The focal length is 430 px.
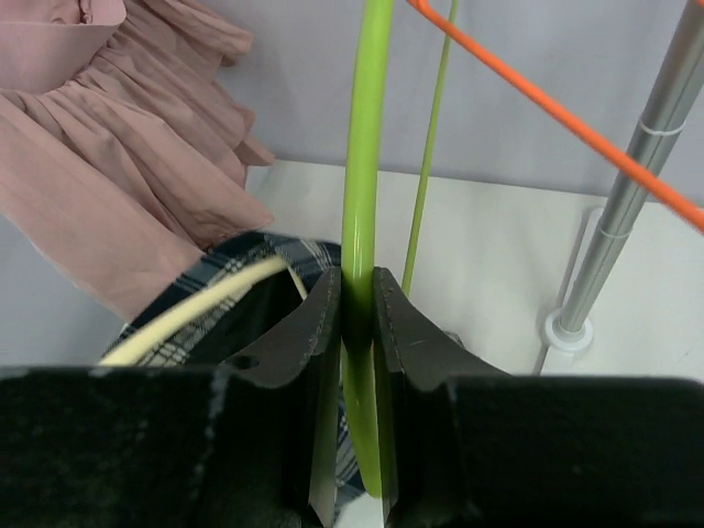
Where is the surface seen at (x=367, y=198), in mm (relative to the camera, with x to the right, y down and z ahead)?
(3, -18, 138)

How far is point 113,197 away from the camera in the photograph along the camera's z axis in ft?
1.028

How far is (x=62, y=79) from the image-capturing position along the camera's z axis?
31.3cm

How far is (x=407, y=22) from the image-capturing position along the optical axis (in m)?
0.470

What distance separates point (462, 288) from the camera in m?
0.629

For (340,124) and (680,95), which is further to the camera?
(340,124)

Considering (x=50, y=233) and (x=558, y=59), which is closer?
(x=50, y=233)

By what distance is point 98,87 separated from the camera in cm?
33.3

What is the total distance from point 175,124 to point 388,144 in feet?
1.044

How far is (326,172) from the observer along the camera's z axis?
811 mm

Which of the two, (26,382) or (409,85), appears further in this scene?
(409,85)

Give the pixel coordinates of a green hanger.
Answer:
[365, 132]

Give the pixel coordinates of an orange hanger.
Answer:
(549, 109)

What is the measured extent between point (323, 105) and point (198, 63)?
0.181m

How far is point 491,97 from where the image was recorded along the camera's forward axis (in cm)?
51.6

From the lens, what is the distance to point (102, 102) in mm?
326

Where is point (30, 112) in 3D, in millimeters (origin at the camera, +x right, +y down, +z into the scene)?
(-226, -95, 293)

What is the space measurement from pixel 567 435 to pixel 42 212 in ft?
1.147

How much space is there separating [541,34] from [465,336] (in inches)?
14.49
